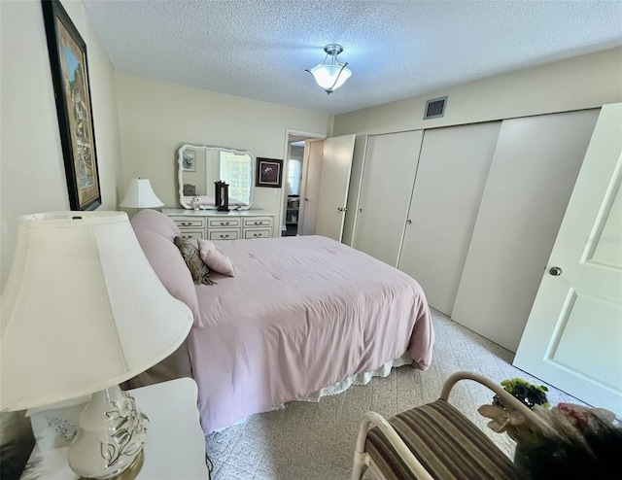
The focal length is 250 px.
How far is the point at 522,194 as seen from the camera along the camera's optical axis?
221cm

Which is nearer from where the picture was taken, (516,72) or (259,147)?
(516,72)

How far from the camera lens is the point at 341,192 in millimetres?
4078

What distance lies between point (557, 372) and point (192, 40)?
12.8 feet

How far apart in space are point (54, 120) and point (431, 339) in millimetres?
2515

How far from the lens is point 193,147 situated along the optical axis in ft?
11.3

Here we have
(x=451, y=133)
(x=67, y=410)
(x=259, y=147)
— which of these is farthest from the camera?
(x=259, y=147)

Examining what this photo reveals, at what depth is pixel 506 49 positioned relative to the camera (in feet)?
6.07

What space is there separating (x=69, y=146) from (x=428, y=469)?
1956 mm

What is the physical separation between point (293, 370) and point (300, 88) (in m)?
3.07

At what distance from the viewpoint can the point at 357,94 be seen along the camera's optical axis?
10.2ft

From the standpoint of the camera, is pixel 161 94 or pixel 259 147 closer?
pixel 161 94

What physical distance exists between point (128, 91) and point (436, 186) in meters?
3.85

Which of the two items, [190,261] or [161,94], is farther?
[161,94]

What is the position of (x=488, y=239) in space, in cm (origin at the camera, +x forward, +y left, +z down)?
(243, -173, 0)

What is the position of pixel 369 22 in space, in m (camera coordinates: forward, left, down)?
(1.63, -0.39, -1.42)

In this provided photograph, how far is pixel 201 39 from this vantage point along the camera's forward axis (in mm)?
2041

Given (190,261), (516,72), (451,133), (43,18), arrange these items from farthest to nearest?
(451,133) > (516,72) > (190,261) > (43,18)

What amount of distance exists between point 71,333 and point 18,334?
0.23ft

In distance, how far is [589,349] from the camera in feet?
5.73

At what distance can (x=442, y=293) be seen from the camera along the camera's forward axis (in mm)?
2898

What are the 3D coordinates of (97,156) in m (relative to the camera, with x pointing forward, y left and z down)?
(1.80, 1.54, -0.60)

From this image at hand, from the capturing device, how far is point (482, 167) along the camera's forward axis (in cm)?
252
